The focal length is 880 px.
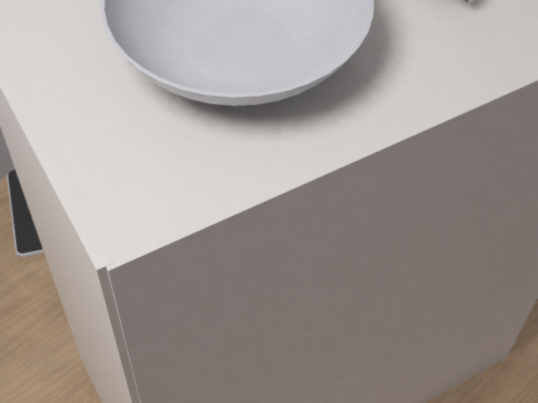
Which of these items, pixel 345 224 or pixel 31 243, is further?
pixel 31 243

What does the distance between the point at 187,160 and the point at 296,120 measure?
0.267 ft

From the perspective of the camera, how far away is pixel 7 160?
1710 mm

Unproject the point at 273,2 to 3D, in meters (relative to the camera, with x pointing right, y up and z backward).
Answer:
(0.004, 0.151, -0.669)

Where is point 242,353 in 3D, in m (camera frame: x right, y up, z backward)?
(-0.022, -0.125, -0.718)

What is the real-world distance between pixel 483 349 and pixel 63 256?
22.36 inches

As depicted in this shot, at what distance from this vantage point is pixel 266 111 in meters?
0.611

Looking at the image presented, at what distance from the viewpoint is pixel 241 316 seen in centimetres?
66.8

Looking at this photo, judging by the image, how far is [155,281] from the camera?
568 mm

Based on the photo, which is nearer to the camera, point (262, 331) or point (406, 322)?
point (262, 331)

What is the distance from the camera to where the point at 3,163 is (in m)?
1.707

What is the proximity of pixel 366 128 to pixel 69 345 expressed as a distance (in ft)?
2.229

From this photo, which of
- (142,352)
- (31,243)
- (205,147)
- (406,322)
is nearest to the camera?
(205,147)

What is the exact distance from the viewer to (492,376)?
1.131 meters

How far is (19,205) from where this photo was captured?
1270mm

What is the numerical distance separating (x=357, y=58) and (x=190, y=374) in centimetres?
27.8

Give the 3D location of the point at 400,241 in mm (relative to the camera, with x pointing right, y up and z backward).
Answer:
(107, -32, -715)

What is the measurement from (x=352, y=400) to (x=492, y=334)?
0.661 feet

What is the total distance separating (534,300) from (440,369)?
0.447 feet

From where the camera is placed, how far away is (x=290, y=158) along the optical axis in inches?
23.06

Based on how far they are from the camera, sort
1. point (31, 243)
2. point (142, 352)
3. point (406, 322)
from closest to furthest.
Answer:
point (142, 352)
point (406, 322)
point (31, 243)

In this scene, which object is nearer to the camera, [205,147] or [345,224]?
[205,147]

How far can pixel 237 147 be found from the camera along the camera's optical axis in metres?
0.591
